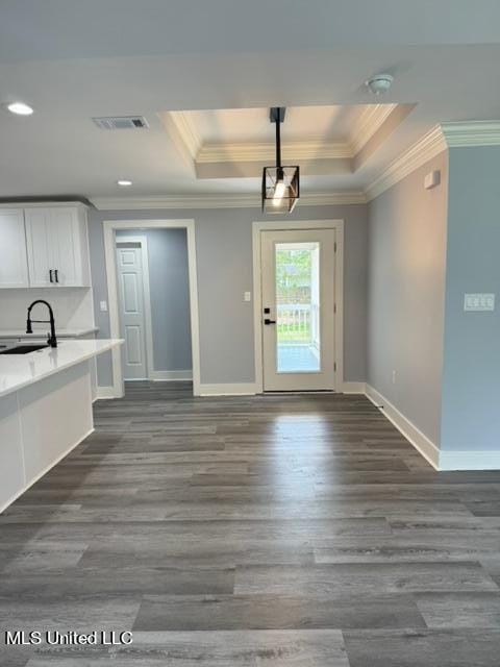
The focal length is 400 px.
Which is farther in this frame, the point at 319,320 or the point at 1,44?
the point at 319,320

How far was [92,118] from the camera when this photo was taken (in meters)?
2.45

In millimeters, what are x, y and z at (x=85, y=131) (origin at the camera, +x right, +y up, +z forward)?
(-1109, 1362, 2680)

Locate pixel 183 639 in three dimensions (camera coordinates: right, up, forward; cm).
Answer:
(-27, -123, 159)

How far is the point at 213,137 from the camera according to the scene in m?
3.69

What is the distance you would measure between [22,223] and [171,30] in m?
3.85

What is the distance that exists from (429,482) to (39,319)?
4.69 metres

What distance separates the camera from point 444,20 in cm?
166

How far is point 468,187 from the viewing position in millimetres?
2807

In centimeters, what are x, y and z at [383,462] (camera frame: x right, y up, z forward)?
(106, -102, 313)

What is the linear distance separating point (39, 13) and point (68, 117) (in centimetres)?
88

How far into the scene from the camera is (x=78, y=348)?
11.1 ft

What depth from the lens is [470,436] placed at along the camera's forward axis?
3012 millimetres

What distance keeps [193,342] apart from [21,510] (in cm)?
286

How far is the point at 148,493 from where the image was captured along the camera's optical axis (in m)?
2.75

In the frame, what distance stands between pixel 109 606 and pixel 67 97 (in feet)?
8.41

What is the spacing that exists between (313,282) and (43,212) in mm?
3353

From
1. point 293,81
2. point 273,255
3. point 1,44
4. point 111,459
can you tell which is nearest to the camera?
point 1,44

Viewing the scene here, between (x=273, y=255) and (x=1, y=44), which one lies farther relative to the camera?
(x=273, y=255)

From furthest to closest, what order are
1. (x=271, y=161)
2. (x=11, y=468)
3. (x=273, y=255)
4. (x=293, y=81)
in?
(x=273, y=255) → (x=271, y=161) → (x=11, y=468) → (x=293, y=81)

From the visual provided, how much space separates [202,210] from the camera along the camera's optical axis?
4891mm

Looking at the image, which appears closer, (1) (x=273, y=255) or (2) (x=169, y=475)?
(2) (x=169, y=475)

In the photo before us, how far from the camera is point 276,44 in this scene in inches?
67.7
